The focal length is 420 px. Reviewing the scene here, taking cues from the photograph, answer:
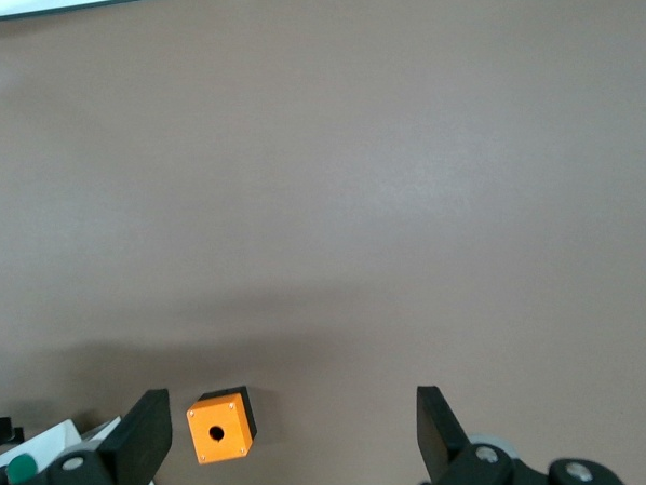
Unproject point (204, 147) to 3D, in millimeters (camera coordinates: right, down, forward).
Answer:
(-177, -142, 624)

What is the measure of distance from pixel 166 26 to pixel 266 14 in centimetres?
15.1

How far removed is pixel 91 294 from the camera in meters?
0.65

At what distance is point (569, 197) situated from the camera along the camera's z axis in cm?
58.5

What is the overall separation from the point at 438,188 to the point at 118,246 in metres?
0.49

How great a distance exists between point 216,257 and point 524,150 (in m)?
0.47

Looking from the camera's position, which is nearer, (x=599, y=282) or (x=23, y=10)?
(x=599, y=282)

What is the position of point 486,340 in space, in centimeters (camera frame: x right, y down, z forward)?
(23.8, 14.3, 60.6)

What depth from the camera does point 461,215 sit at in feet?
1.97

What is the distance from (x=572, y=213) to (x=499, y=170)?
0.387ft

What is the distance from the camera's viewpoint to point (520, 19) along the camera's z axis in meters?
0.58

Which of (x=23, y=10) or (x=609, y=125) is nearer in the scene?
(x=609, y=125)

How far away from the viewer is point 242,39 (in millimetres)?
609

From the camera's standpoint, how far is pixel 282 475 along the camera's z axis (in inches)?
25.35

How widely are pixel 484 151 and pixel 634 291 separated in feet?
0.94

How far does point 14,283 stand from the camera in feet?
2.17

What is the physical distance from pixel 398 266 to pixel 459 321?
12.0 centimetres

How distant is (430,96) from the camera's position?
23.33 inches

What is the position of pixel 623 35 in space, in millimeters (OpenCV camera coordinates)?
(409, -282, 566)

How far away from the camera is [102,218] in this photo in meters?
0.64
